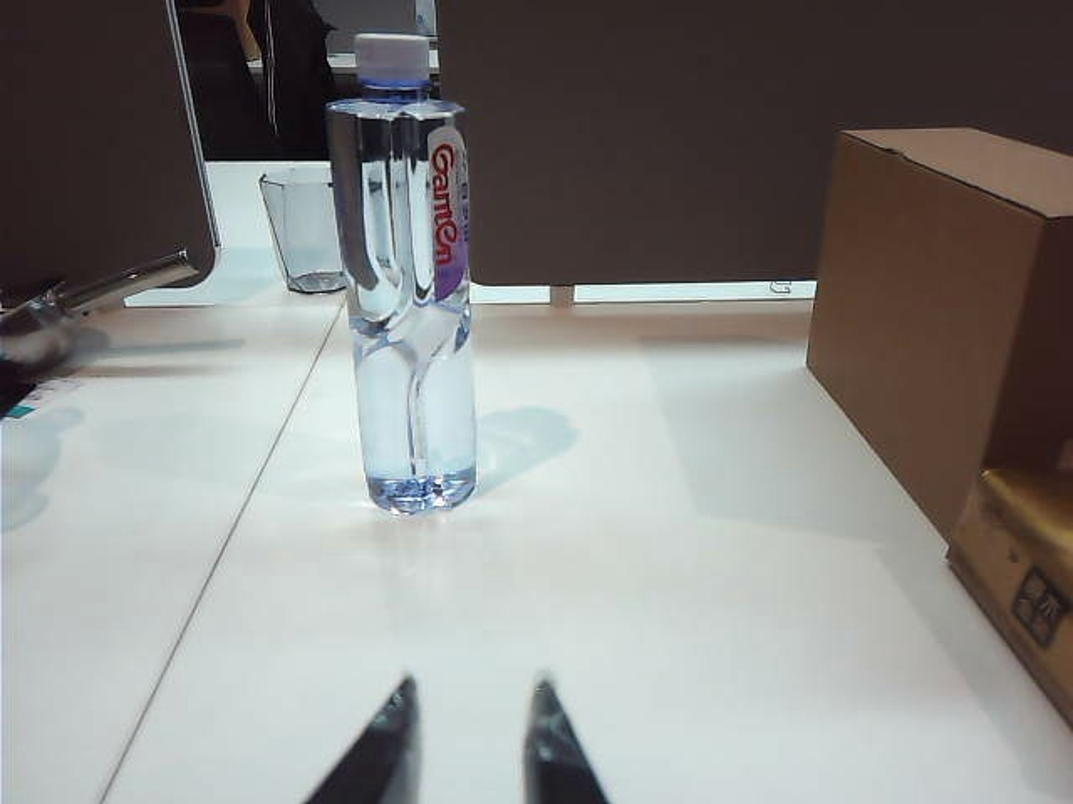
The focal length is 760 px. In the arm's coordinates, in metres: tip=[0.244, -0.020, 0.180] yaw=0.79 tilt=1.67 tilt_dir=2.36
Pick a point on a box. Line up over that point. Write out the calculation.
Box: pixel (941, 339)
Spot straight below the gripper: below the picture
Offset right in the picture ≈ 0.206 m
Offset up in the picture ≈ 0.302 m
Picture right, in the arm's axes = (cos(yaw), sin(yaw)) = (cos(0.79), sin(0.79)) = (0.704, 0.710)
Picture up, in the arm's axes = (-sin(yaw), cos(yaw)) = (-0.710, 0.704)
Move = offset right · picture right + offset up · picture up = 0.206 · (0.704, 0.710) + 0.302 · (-0.710, 0.704) = (-0.069, 0.359) m
Target = tip + move = (0.244, -0.020) + (-0.069, 0.359) = (0.175, 0.339) m
Distance to move = √((-0.069)² + 0.359²) = 0.366 m
Lined up before moving (within 0.02 m)? 0.366 ≥ 0.02, so no
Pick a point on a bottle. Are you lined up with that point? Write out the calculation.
Bottle: pixel (399, 180)
Spot straight below the gripper: below the picture
Offset right in the picture ≈ -0.058 m
Offset up in the picture ≈ 0.273 m
Picture right, in the arm's axes = (cos(yaw), sin(yaw)) = (cos(0.79), sin(0.79)) = (0.704, 0.710)
Picture up, in the arm's axes = (-sin(yaw), cos(yaw)) = (-0.710, 0.704)
Move = offset right · picture right + offset up · picture up = -0.058 · (0.704, 0.710) + 0.273 · (-0.710, 0.704) = (-0.235, 0.151) m
Target = tip + move = (0.244, -0.020) + (-0.235, 0.151) = (0.009, 0.131) m
Distance to move = √((-0.235)² + 0.151²) = 0.279 m
Lined up (within 0.02 m)? 0.279 ≥ 0.02, so no
